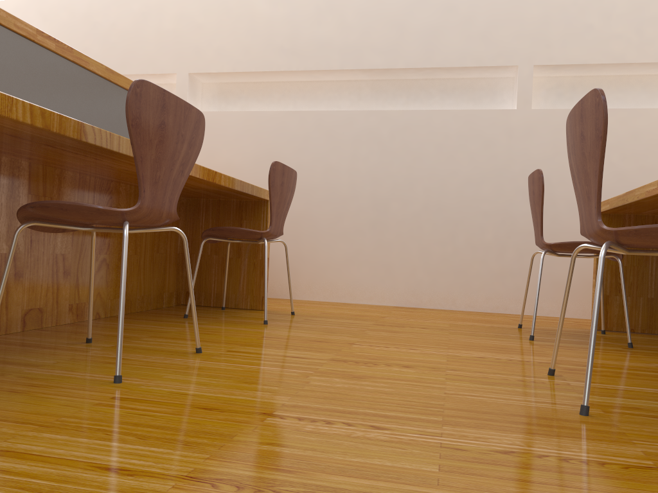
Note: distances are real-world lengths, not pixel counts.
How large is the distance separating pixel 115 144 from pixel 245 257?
1.38 metres

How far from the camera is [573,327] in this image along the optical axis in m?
2.80

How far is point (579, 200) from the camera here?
56.3 inches

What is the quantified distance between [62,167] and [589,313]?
2.81m

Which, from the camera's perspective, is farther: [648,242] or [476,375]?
[476,375]

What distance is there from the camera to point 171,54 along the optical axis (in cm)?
385

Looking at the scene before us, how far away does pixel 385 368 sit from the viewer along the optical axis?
1.55m

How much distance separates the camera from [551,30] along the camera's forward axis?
10.9 ft

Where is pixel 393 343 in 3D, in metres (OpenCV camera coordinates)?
(0.23, 0.34, 2.01)

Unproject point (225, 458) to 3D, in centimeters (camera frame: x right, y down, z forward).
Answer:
(-15, 31, 83)

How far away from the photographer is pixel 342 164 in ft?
11.7

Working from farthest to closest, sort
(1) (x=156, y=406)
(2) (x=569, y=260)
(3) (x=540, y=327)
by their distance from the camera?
(2) (x=569, y=260) → (3) (x=540, y=327) → (1) (x=156, y=406)

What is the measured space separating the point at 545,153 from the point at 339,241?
52.2 inches

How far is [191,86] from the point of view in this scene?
3.88 meters

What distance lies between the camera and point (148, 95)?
1.32 meters

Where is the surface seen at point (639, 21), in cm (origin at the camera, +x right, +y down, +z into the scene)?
(176, -128, 323)

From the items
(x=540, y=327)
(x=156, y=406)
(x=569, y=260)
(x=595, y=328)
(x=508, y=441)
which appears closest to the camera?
(x=508, y=441)

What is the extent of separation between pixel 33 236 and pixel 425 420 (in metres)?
1.48

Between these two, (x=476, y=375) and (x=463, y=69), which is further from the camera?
(x=463, y=69)

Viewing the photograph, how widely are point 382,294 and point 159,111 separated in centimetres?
235

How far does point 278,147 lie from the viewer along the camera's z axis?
3.67 m

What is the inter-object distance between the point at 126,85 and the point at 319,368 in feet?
5.35

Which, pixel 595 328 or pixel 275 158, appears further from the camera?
pixel 275 158
